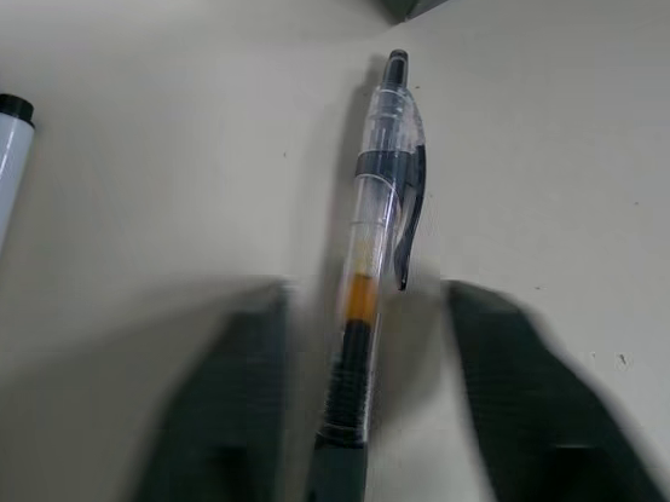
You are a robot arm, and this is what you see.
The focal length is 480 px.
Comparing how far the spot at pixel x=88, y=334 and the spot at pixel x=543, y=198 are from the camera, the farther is the spot at pixel x=543, y=198.
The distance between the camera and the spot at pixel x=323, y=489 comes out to 9.1 centimetres.
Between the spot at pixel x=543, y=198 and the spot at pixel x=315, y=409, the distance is 7.5 centimetres.
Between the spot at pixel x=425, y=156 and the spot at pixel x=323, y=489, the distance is 7.7 centimetres.
